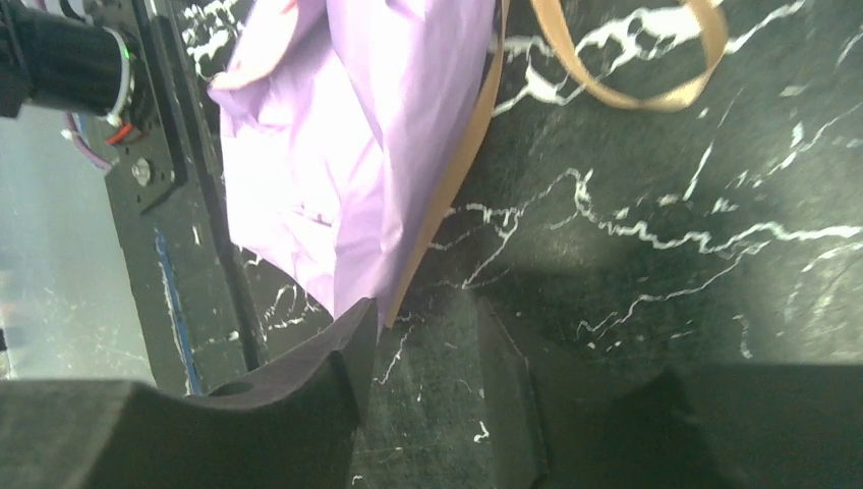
In the image, the sideways direction away from the gathered wrapping paper @ (x=306, y=152) for the gripper is right.
The displacement taking the tan ribbon @ (x=673, y=101) to the gathered wrapping paper @ (x=306, y=152), expressed in the camera's left/right, up/down and forward/back, is 13.4 cm to the left, 0.4 cm down and 5.7 cm forward.
